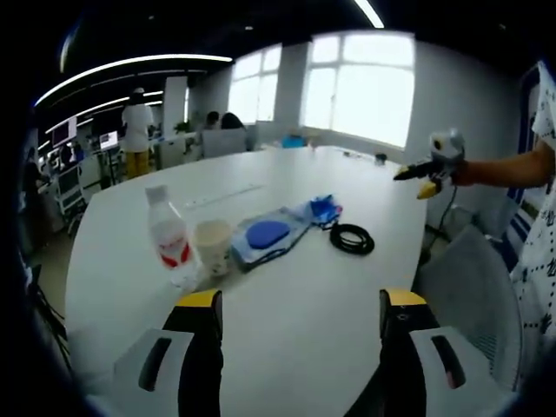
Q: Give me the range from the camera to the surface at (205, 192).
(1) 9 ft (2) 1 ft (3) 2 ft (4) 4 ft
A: (3) 2 ft
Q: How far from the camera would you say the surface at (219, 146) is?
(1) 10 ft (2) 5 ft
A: (2) 5 ft
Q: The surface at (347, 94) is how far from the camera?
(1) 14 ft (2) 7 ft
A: (2) 7 ft
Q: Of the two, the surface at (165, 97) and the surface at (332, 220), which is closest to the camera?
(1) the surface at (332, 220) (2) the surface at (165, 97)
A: (1) the surface at (332, 220)
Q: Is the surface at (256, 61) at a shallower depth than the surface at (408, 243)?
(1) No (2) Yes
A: (1) No
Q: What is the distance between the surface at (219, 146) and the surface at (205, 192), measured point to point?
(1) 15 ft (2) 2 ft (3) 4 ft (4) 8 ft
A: (3) 4 ft
